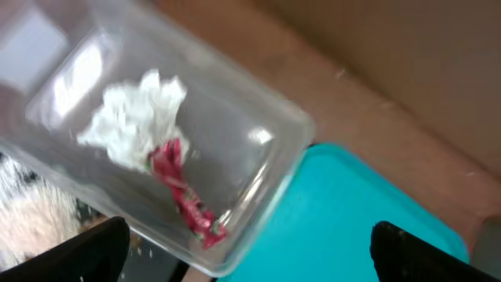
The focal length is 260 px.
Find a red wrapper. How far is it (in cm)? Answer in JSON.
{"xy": [166, 161], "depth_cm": 30.1}
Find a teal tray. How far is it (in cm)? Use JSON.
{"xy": [310, 247], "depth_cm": 35.8}
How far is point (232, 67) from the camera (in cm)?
34.9
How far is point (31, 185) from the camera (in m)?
0.31
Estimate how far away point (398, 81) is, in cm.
36.4
